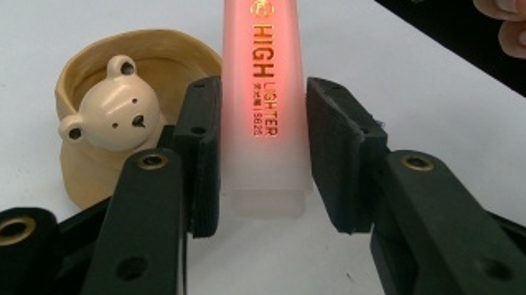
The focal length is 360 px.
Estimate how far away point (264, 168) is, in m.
0.092
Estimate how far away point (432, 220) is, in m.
0.058
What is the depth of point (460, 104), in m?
0.318
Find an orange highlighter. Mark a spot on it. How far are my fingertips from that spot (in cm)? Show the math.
Where the fingertips would meet: at (271, 125), depth ≈ 11.2 cm
Orange highlighter: at (264, 163), depth ≈ 9.3 cm
Ahead = object depth - fingertip depth = 9.3 - 11.2 = -1.9 cm
Right of the fingertips ≈ -0.4 cm
Down from the fingertips ≈ 0.9 cm
Straight-line distance = √(ahead² + right² + down²) = √((-1.9)² + (-0.4)² + 0.9²) = 2.1 cm
